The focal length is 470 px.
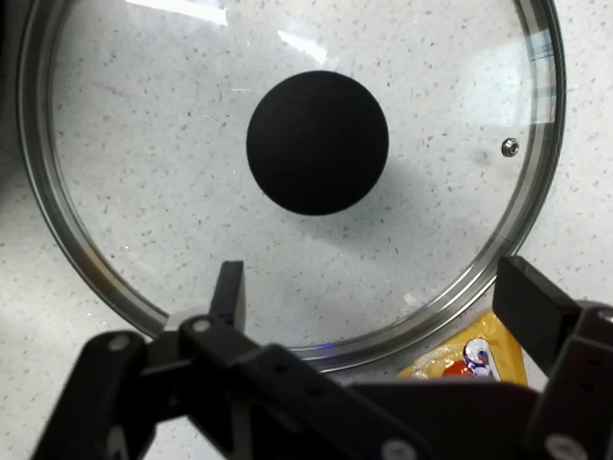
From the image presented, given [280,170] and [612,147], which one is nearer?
[280,170]

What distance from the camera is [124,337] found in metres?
0.108

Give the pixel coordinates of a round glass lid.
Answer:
[157,160]

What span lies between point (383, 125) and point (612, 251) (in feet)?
0.668

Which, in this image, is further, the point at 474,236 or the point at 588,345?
the point at 474,236

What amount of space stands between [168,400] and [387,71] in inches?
8.00

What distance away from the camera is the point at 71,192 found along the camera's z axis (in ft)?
0.806

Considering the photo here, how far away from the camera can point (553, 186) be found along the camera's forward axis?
283mm

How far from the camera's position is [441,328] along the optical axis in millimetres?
291

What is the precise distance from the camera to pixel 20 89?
0.730ft

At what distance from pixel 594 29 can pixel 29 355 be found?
36.5cm

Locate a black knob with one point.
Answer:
[317,144]

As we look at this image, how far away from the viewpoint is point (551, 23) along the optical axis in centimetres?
25.6

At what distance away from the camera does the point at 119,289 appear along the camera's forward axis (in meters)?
0.259

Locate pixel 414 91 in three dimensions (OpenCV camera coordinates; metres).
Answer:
(0.058, -0.075, 0.257)

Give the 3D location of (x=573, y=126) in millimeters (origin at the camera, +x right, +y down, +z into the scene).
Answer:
(152, -59, 275)

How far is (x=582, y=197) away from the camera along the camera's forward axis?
0.287 m

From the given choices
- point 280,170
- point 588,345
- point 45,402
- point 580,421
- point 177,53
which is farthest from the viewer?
point 45,402

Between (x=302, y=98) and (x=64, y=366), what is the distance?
0.213m
